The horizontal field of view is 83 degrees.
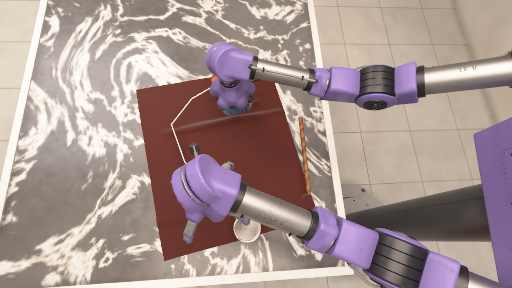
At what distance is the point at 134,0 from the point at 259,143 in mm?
801

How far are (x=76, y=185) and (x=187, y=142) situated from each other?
0.380 meters

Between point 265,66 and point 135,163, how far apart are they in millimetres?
566

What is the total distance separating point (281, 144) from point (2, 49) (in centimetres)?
204.9

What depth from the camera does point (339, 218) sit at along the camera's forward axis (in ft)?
1.827

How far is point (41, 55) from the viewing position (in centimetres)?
107.6

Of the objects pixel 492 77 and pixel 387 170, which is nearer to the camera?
pixel 492 77

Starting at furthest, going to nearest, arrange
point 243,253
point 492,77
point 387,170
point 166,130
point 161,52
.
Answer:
point 387,170 > point 161,52 > point 166,130 > point 243,253 > point 492,77

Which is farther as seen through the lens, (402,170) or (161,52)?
(402,170)

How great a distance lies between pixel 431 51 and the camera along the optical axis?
2.185m

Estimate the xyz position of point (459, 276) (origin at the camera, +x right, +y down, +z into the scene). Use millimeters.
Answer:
(345, 225, 488)

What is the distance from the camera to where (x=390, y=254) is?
51.9 cm

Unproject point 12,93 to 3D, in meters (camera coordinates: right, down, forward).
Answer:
(-1.525, -0.316, 1.800)

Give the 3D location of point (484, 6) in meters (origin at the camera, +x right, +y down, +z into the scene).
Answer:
(1.660, -0.999, 2.088)

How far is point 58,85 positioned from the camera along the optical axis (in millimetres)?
1044

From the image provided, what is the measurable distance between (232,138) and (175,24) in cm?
54.3

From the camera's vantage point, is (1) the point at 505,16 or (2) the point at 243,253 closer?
(2) the point at 243,253

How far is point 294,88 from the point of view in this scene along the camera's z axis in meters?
1.123

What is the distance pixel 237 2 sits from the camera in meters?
1.233

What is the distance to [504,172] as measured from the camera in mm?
612

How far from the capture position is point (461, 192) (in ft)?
2.585

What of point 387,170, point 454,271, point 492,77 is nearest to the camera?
point 454,271

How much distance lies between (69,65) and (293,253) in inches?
41.43
